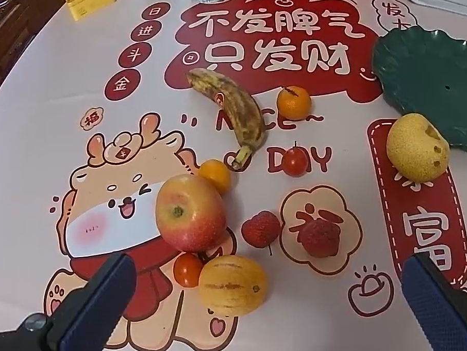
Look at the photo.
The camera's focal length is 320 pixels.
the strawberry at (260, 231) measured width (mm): 34
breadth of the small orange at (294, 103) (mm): 39
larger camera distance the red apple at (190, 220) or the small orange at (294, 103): small orange
